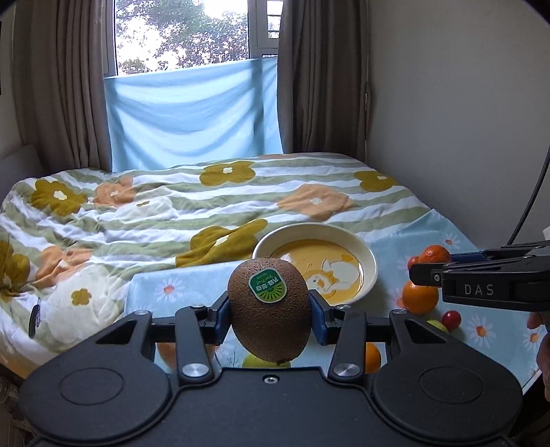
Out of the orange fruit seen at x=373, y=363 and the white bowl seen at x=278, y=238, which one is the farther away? white bowl
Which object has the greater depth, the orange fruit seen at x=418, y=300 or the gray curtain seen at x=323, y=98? gray curtain
